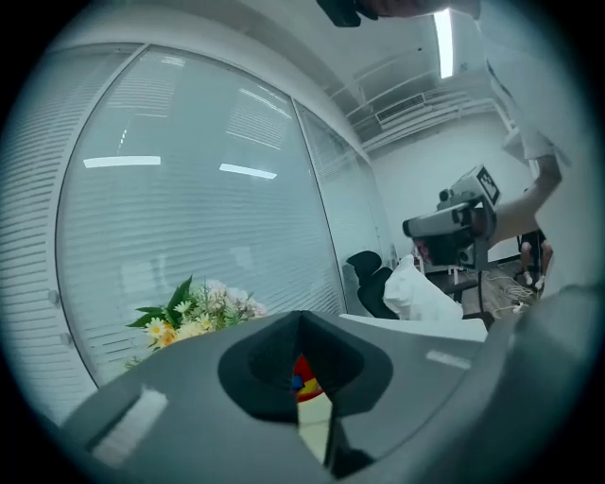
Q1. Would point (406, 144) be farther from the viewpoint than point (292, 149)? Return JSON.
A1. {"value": true}

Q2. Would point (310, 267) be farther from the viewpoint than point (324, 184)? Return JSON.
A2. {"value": false}

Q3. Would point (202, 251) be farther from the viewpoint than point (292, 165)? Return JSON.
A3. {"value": false}

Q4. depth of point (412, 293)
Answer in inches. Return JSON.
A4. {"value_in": 24.4}

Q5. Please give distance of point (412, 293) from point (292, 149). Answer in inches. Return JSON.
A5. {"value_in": 40.1}

